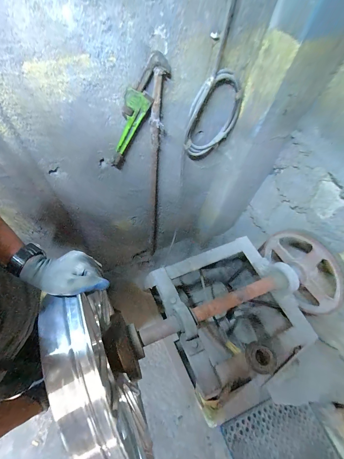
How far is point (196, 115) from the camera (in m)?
0.63
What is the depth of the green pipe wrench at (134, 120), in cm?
59.8
